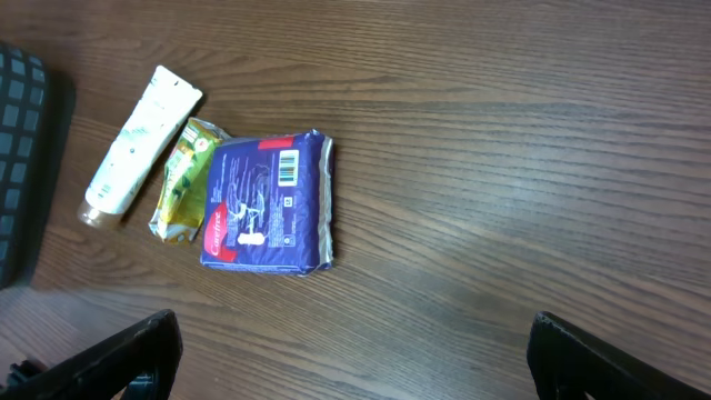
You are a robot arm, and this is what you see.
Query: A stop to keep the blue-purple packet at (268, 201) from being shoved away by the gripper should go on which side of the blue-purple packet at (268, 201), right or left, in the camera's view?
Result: Left.
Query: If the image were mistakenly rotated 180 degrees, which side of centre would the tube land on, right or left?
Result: Right.
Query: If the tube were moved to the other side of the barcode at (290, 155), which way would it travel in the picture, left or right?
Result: Right.
